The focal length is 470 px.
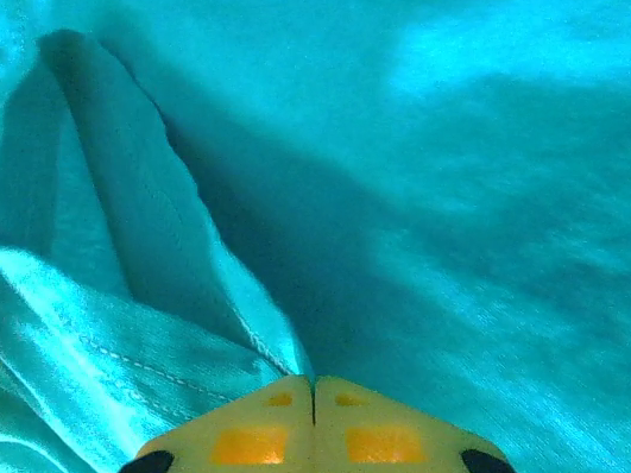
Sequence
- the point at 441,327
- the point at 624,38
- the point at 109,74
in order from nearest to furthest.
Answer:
1. the point at 624,38
2. the point at 441,327
3. the point at 109,74

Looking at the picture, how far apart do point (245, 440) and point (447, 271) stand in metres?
0.067

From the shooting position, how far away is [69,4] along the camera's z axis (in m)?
0.152

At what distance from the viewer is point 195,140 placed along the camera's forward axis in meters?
0.140

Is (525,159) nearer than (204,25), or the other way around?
(525,159)

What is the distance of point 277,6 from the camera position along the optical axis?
0.125 m

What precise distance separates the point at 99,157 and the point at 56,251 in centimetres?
3.3

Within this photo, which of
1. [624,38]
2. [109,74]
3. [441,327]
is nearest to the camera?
[624,38]

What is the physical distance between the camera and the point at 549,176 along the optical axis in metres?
0.104

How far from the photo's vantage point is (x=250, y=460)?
0.244 feet

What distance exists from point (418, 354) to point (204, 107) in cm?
9.3

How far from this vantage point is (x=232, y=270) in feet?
0.436

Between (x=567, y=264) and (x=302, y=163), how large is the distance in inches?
2.75

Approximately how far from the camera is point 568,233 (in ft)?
0.344

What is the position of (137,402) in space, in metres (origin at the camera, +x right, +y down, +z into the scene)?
(-0.054, 0.050, 0.140)

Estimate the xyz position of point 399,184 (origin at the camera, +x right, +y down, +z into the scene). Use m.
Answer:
(0.021, -0.013, 0.117)

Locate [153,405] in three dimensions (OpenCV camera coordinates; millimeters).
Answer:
(-48, 51, 138)

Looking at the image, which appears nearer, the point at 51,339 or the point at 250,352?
the point at 250,352

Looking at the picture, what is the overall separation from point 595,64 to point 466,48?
0.027m

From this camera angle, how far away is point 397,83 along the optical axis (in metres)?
0.115

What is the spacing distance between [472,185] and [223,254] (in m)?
0.070

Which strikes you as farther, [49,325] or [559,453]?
[49,325]

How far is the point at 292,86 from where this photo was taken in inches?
4.95
